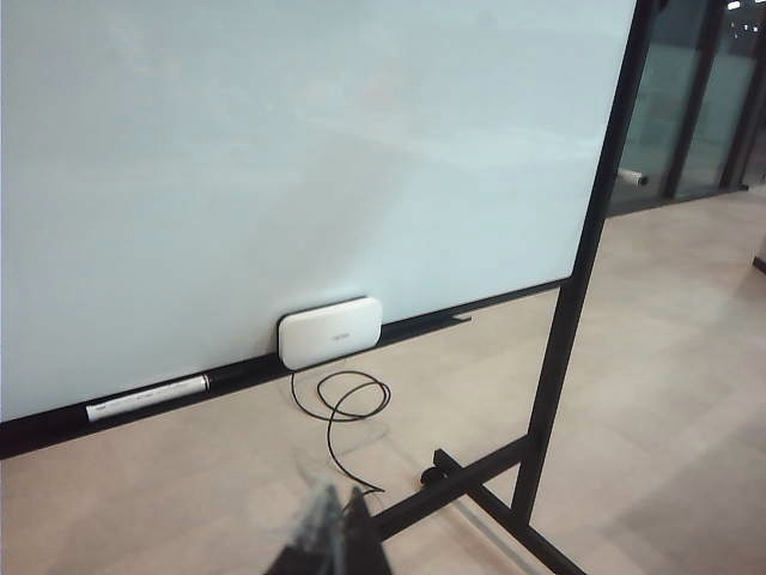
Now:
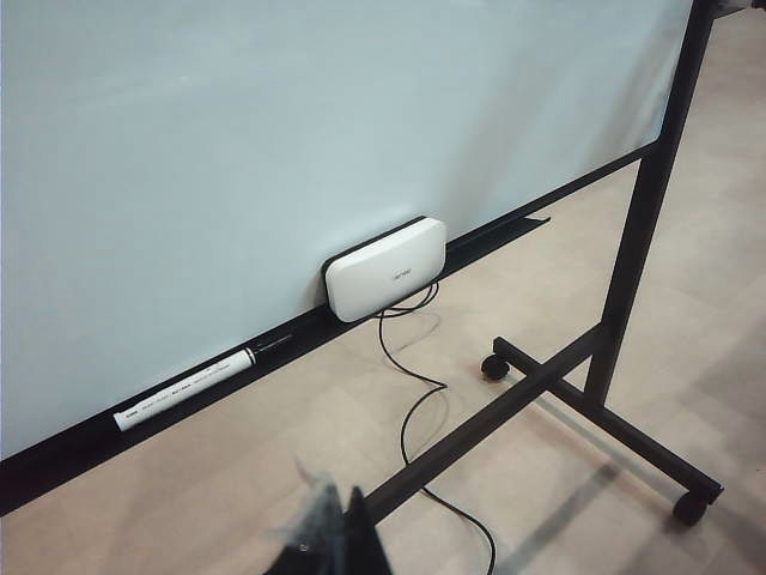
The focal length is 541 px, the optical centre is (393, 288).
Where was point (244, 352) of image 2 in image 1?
[202, 378]
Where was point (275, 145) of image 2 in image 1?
[258, 219]
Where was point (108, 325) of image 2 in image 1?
[102, 329]
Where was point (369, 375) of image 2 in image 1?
[311, 474]
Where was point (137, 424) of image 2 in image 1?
[103, 418]
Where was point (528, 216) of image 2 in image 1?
[454, 316]
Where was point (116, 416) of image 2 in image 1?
[88, 408]
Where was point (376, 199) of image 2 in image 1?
[329, 275]
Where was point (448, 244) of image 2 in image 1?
[383, 325]
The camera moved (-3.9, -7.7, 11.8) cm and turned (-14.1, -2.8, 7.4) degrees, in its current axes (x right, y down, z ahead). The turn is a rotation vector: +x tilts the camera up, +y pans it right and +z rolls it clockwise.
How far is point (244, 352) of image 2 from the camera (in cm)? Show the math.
In image 1: (202, 378)
Lens distortion: small
With the camera's turn undone = (202, 378) rotated by (14.1, 2.8, -7.4) degrees = (238, 265)
Parallax in y = 265 - 352 = -87 px
Pixels from centre = 265 - 288 = -23 px
Depth = (focal length · move down - pixels from centre · move ahead) / parallax = (541 · (-7.7) - (-23) · 11.8) / (-87) = (-4165.7 - (-271.4)) / (-87) = -3894.3 / (-87) = 44.8 cm
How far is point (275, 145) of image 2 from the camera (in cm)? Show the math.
In image 1: (258, 219)
Lens distortion: small
With the camera's turn undone = (258, 219) rotated by (14.1, 2.8, -7.4) degrees = (262, 96)
Parallax in y = 96 - 145 = -49 px
Pixels from centre = 96 - 288 = -192 px
Depth = (focal length · move down - pixels from centre · move ahead) / parallax = (541 · (-7.7) - (-192) · 11.8) / (-49) = (-4165.7 - (-2265.6)) / (-49) = -1900.1 / (-49) = 38.8 cm
